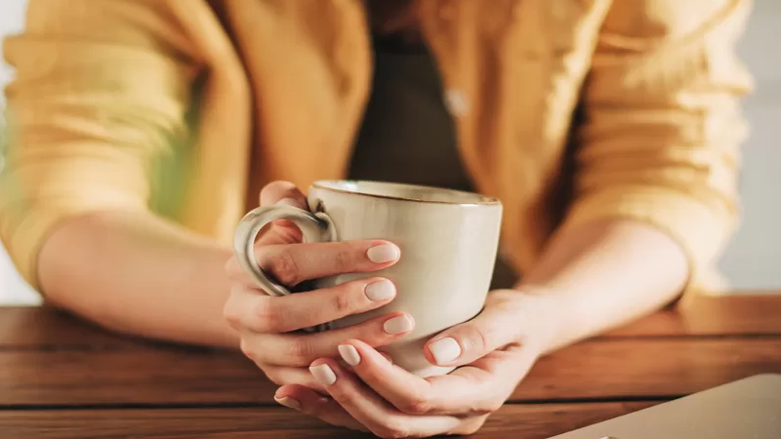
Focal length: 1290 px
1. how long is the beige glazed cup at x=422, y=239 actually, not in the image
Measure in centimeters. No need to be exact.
about 11 centimeters
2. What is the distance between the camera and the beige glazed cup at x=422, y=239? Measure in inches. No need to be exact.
about 22 inches
